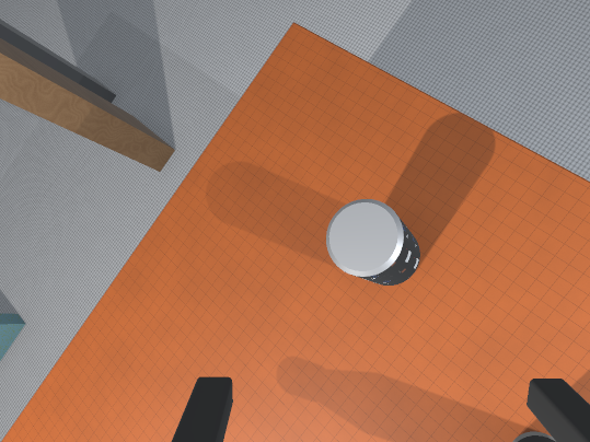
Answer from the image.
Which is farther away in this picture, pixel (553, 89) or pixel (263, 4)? pixel (263, 4)
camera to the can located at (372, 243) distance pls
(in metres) 0.37
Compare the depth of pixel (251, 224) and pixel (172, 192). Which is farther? pixel (172, 192)
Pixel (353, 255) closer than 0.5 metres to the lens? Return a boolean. True
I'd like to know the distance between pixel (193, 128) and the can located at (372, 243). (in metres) 1.30
